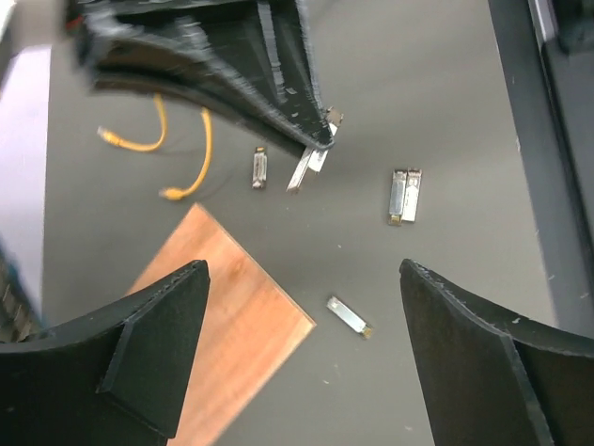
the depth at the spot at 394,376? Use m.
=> 0.371 m.
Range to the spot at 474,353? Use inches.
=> Roughly 3.3 in from the viewpoint.
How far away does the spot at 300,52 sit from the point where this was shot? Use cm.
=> Roughly 19.2 cm from the viewpoint.
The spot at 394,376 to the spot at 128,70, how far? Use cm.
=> Looks like 35.2 cm.
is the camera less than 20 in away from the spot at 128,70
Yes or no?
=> Yes
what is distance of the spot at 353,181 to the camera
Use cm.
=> Estimated at 41.6 cm.
